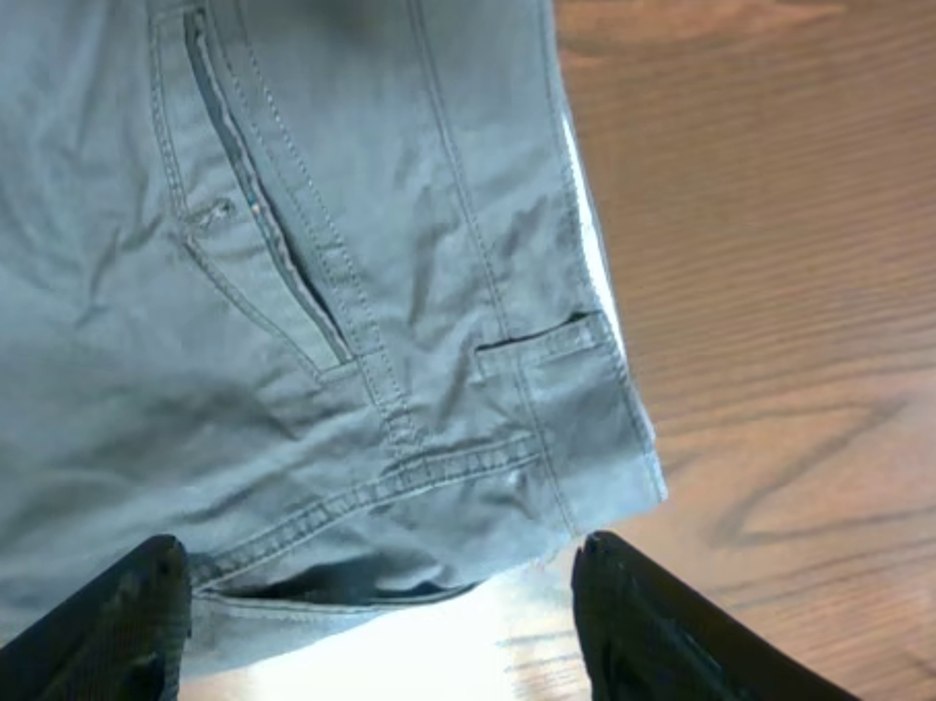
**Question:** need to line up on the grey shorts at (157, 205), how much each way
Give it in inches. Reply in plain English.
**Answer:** For a straight-on approach to the grey shorts at (157, 205), shift the end effector 3.1in left and 0.3in up.

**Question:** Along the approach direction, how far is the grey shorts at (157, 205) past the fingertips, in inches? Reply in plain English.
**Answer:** The fingertips would come level with the grey shorts at (157, 205) after a forward move of 6.4in.

